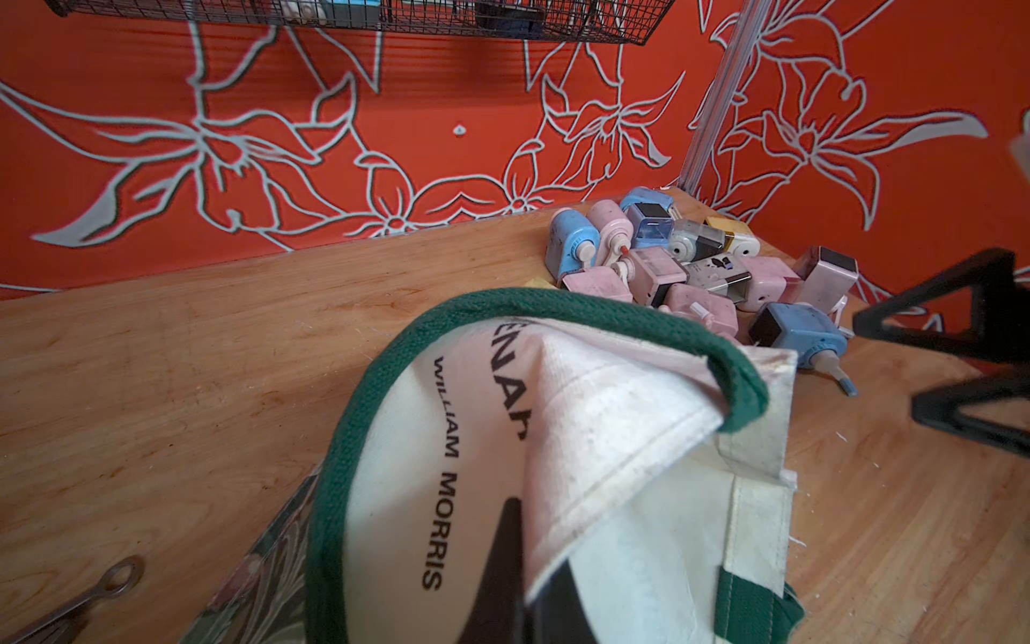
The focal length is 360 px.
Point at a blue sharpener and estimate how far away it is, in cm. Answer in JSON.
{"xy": [649, 218], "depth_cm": 51.2}
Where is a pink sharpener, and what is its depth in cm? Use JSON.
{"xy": [598, 283], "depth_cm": 43.8}
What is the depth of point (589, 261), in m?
0.494
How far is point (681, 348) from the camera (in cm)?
10.1
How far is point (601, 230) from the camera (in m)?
0.497
